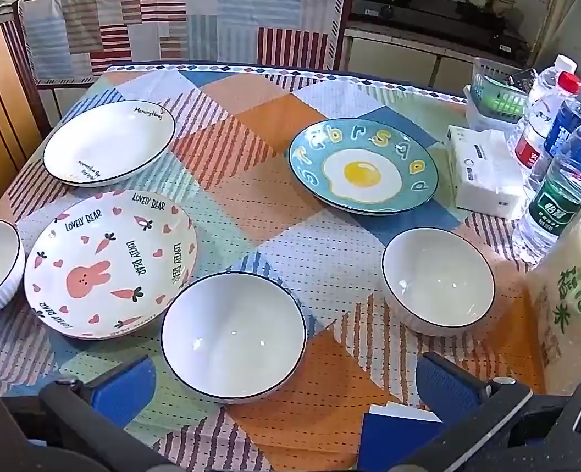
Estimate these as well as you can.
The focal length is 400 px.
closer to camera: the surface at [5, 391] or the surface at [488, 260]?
the surface at [5, 391]
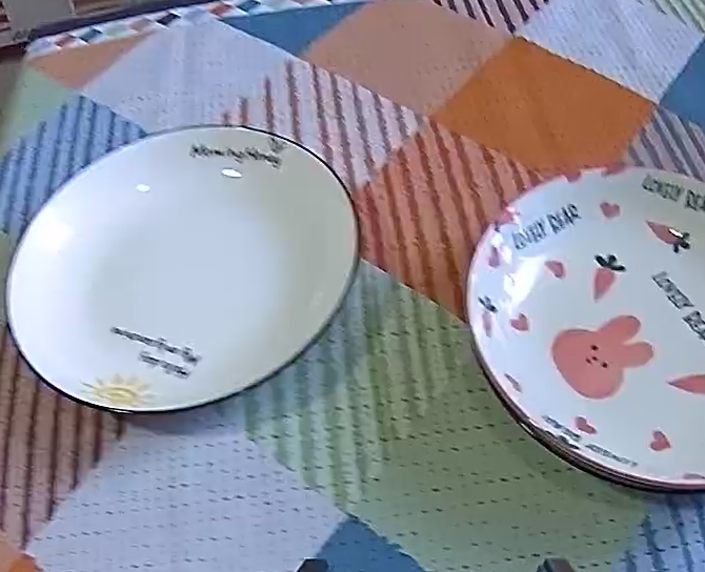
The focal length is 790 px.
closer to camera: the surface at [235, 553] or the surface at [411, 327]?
the surface at [235, 553]
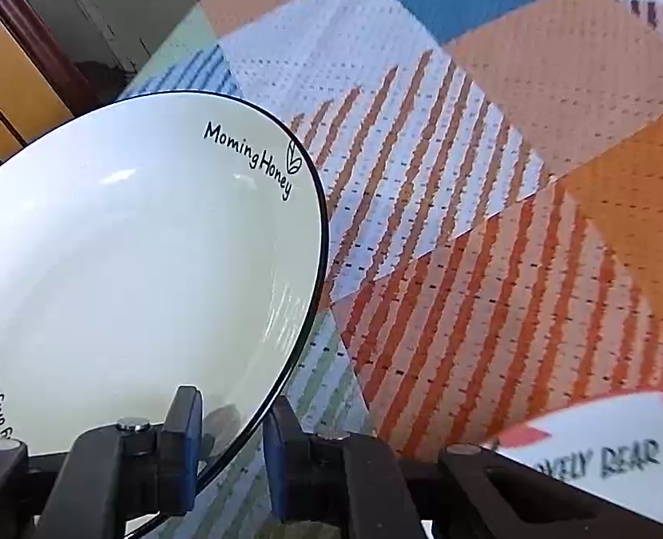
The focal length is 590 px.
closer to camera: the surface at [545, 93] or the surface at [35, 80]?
the surface at [545, 93]
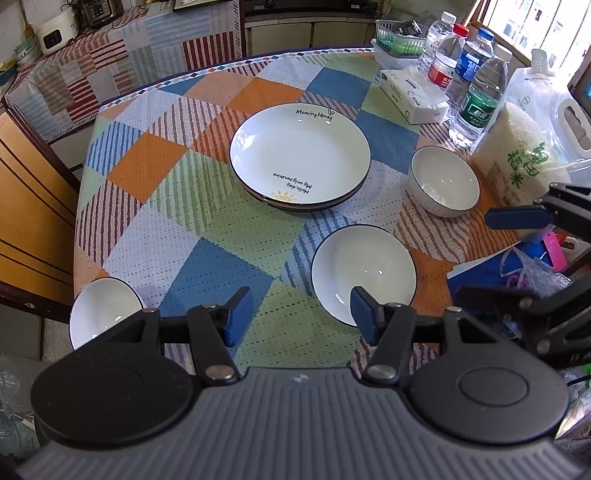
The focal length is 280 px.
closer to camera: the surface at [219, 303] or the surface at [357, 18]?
the surface at [219, 303]
